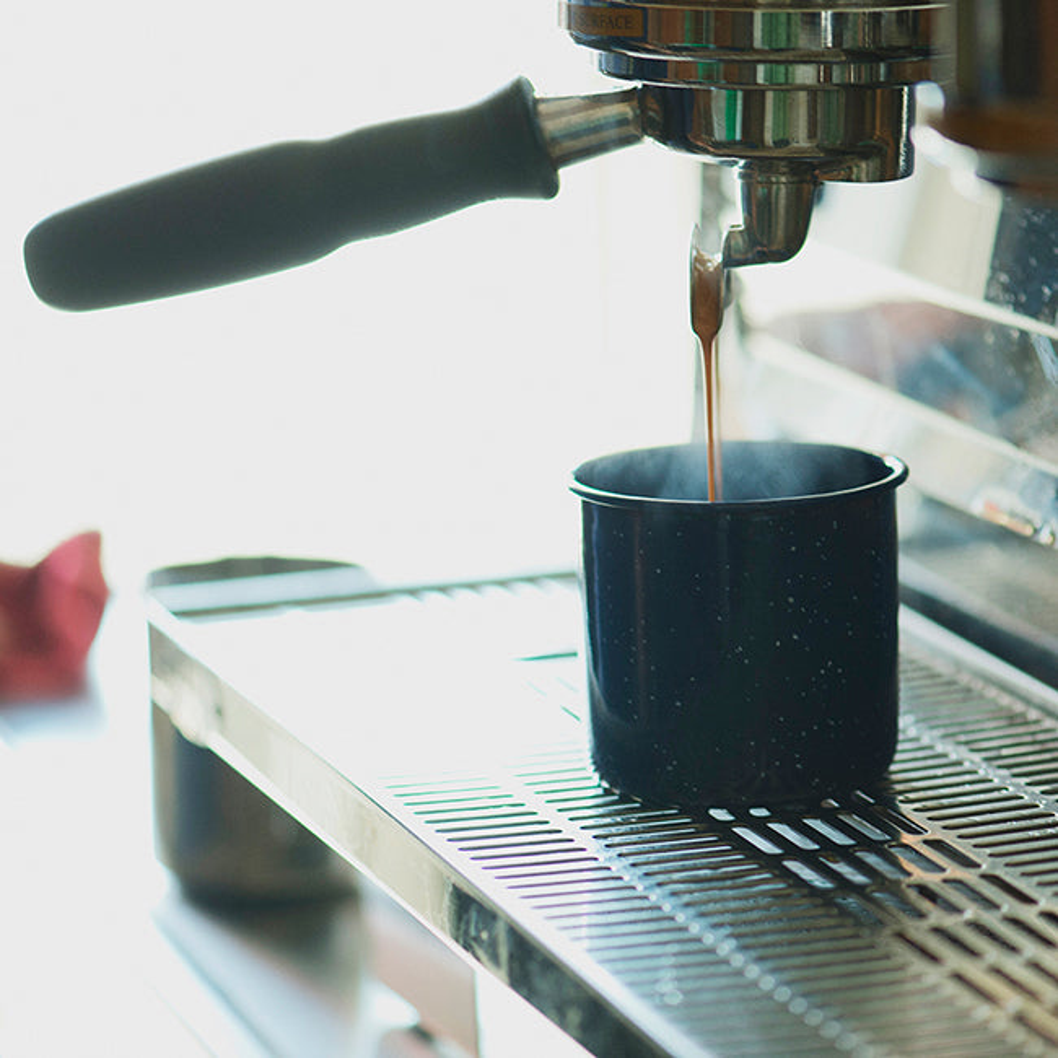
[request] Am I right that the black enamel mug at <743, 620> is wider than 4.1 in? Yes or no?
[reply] no
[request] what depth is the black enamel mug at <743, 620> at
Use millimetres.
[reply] 658
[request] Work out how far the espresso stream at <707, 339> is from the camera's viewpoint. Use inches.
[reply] 27.0
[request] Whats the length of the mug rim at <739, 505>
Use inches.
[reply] 3.1
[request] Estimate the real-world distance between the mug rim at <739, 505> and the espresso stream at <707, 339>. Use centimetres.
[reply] 5.3
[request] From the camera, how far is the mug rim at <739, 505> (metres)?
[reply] 0.653
